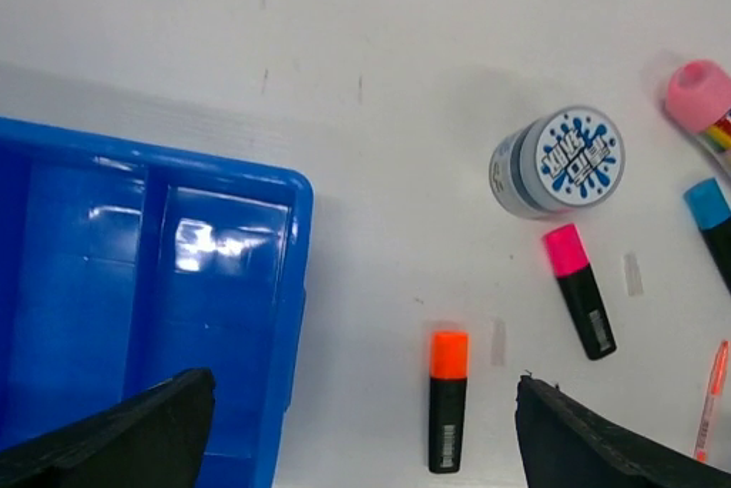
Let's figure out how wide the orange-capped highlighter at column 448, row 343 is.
I'd say 25 mm.
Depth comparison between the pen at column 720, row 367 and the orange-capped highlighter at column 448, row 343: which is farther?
the pen
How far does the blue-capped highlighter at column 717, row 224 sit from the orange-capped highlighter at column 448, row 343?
I get 234 mm.
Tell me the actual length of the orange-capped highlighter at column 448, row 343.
My estimate is 105 mm.
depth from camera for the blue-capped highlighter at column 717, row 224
About 431 mm from the camera.
